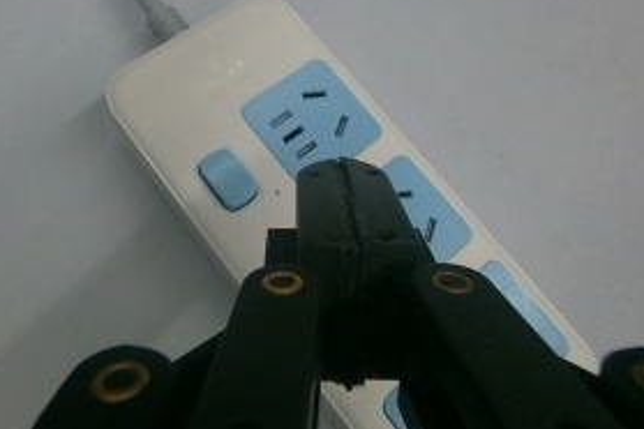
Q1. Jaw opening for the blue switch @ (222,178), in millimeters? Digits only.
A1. 12

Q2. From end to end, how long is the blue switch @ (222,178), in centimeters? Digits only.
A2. 1.8

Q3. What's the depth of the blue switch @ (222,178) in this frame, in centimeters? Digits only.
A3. 15.0

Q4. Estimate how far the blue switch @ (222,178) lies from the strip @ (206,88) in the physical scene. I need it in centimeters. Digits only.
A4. 3.1

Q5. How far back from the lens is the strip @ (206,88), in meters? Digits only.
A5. 0.159

